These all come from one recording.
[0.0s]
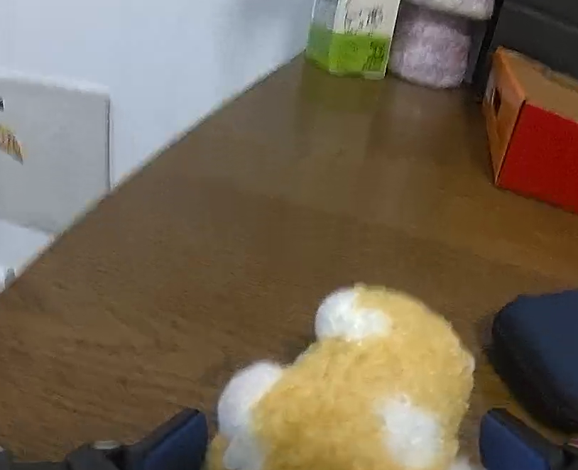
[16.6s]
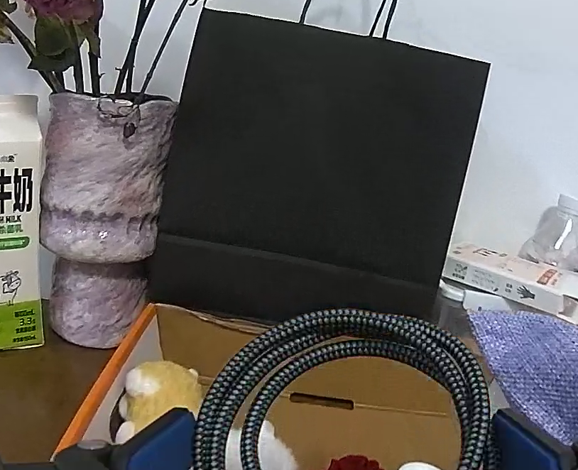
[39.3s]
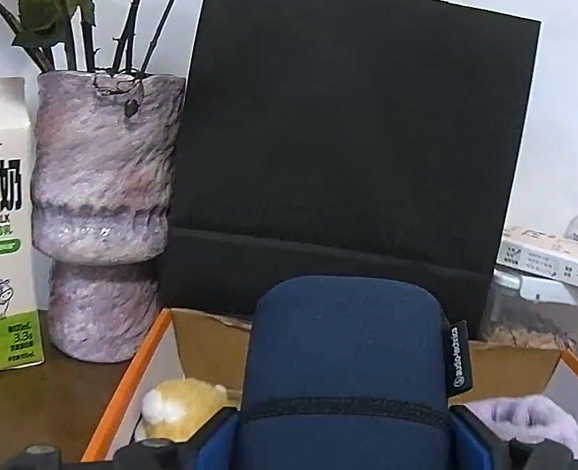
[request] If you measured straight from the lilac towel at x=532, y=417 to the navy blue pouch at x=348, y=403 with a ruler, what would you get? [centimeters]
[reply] 17.5 cm
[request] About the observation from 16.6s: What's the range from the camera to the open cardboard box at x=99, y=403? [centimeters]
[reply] 30.2 cm
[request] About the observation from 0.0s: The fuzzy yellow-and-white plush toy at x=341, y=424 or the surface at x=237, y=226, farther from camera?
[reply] the surface at x=237, y=226
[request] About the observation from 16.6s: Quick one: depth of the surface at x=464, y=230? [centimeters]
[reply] 56.0 cm
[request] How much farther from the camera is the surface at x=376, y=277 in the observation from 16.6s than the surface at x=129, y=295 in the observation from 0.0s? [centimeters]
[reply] 23.1 cm
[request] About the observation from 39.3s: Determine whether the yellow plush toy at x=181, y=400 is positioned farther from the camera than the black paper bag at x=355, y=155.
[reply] no
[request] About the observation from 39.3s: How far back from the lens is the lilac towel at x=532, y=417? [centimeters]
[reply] 25.0 cm
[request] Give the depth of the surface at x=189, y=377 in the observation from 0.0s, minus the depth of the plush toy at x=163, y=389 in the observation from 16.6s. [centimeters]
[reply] -14.0 cm
